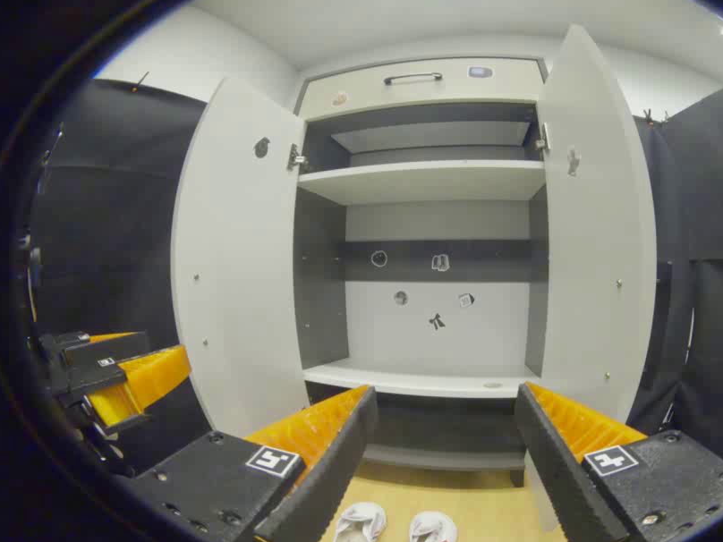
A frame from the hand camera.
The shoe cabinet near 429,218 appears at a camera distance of 70.1 cm.
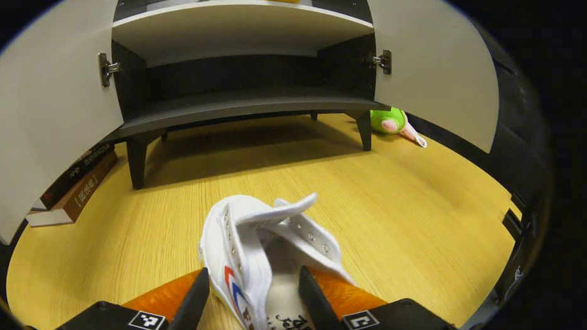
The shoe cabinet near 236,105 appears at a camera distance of 25.6 cm.
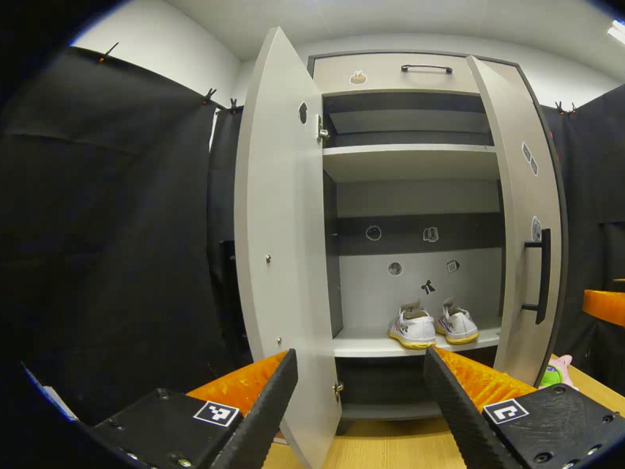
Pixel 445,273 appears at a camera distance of 62.7 cm.
